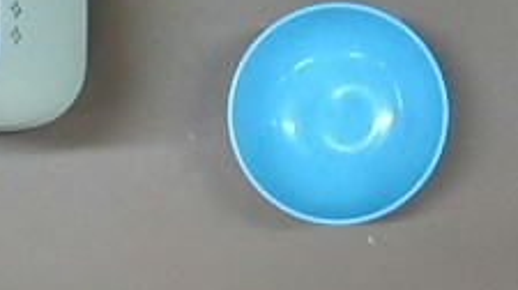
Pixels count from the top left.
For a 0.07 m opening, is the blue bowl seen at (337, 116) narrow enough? No.
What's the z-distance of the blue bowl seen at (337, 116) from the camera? 57.8 cm.
